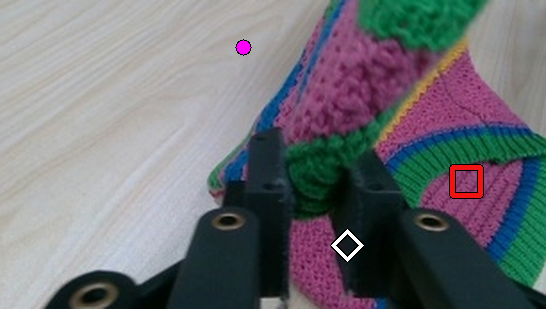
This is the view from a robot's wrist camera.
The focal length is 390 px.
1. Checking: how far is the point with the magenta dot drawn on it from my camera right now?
257 mm.
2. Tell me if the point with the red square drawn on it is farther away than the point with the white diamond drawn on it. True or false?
True.
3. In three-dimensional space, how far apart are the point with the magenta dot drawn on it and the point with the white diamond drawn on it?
200 mm.
